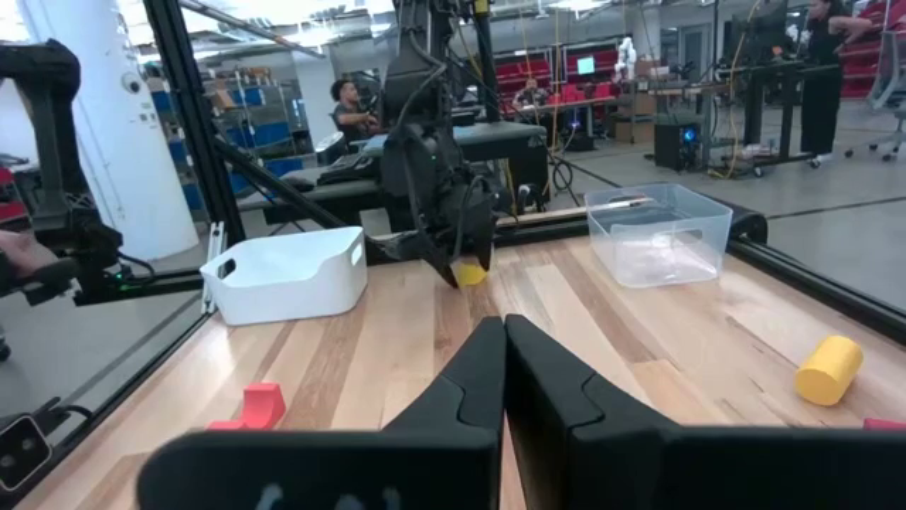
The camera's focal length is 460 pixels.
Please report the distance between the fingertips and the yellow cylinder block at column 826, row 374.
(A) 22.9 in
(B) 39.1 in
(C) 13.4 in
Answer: (C) 13.4 in
